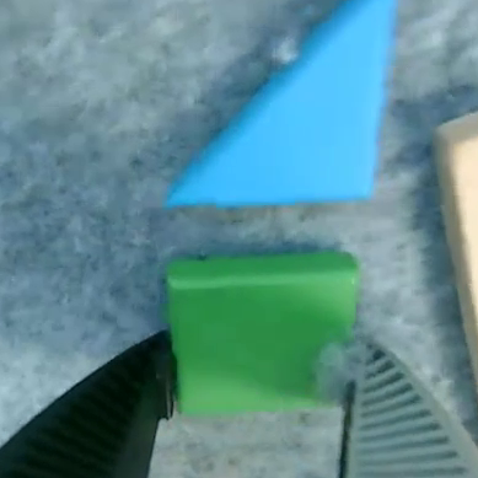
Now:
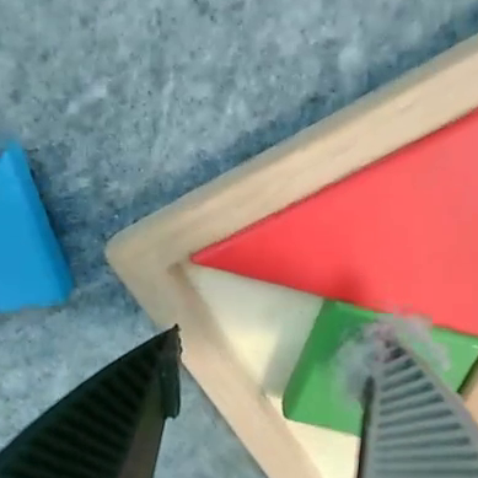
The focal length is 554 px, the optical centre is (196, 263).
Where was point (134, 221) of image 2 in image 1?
[475, 109]
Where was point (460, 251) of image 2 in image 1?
out of view
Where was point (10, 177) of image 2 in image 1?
[378, 5]
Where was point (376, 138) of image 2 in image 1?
out of view
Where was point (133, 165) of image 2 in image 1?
out of view
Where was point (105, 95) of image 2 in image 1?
out of view
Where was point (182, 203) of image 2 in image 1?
out of view
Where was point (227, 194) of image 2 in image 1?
out of view
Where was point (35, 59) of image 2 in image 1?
out of view
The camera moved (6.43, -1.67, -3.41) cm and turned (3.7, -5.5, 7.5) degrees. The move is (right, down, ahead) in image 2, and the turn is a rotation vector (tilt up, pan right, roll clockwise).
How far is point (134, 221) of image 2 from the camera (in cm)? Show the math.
In image 1: (475, 109)
Lens distortion: small
Corrected for the turn = (475, 109) rotated by (-3.7, 5.5, -7.5) degrees = (518, 100)
Disparity in x = 518 - 134 = 384 px
Pixels from centre = 518 - 196 = 322 px
Depth = (focal length · move right - pixels from centre · move ahead) / disparity = (554 · 6.43 - 322 · (-3.41)) / 384 = (3562.22 - (-1098.02)) / 384 = 4660.24 / 384 = 12.1 cm
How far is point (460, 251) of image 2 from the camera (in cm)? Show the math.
In image 1: out of view, so can't triangulate
Depth ≈ 11.2 cm
